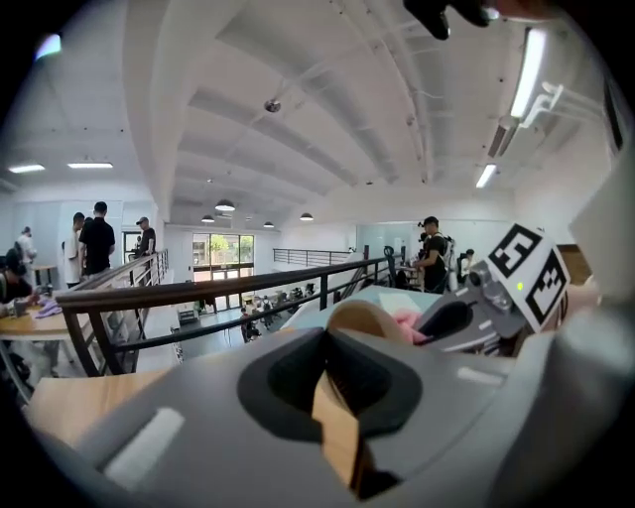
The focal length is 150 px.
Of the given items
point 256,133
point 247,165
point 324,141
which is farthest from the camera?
point 247,165

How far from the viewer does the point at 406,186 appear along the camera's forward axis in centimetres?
482.4

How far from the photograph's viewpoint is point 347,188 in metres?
6.072

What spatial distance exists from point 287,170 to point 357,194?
295.4 cm

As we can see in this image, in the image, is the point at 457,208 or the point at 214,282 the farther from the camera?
the point at 457,208

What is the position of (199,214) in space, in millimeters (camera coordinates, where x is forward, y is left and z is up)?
(5672, 5587, 1776)

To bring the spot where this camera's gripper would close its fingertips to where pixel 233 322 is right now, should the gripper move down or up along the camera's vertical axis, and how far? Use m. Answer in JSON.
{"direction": "down", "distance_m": 0.322}

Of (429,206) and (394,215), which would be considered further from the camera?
(394,215)

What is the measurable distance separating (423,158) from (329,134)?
245.0 centimetres

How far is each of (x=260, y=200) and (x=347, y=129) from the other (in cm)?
548.5

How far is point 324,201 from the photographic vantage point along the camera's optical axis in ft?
22.057

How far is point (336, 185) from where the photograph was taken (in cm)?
610.9

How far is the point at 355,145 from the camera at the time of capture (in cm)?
348.3

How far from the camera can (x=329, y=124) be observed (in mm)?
2763

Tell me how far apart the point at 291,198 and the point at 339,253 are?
345.9 centimetres

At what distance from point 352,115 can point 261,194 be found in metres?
4.829

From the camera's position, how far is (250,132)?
2808mm

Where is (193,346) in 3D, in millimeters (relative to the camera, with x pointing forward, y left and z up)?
(3585, 4226, -3100)

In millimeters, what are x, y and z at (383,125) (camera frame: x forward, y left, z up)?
(2515, -1331, 2763)

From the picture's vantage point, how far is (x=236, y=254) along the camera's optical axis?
23.851 ft

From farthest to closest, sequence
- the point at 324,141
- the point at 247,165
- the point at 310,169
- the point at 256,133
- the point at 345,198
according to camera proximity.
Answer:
the point at 345,198, the point at 310,169, the point at 247,165, the point at 324,141, the point at 256,133

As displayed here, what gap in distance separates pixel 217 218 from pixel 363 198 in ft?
22.133

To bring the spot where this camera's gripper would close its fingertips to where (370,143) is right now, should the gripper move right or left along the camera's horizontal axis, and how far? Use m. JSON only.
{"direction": "right", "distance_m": 1.250}

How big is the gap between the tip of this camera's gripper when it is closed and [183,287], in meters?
0.750

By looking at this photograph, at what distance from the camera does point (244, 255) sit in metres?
7.558

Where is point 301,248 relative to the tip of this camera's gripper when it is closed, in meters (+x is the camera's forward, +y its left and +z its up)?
(7.545, 1.064, 0.304)

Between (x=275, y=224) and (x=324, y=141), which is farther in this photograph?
(x=275, y=224)
